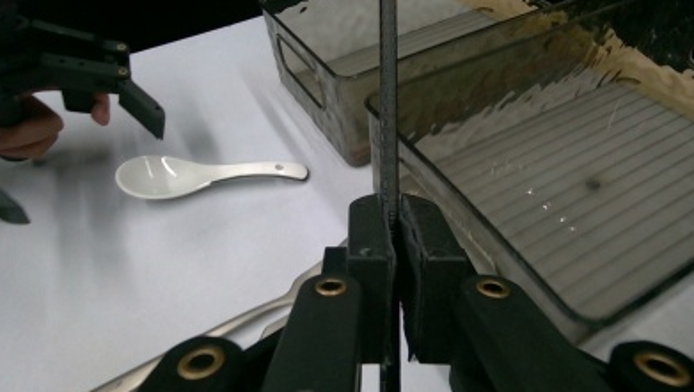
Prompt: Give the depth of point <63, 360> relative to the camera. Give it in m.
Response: Approximately 0.212 m.

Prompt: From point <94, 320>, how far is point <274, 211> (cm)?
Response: My estimate is 12.3 cm.

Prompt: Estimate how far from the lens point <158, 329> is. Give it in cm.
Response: Roughly 21.9 cm.

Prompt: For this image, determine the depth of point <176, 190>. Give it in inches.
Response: The camera is 10.9 in from point <176, 190>.

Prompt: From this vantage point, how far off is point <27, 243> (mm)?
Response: About 271 mm from the camera.

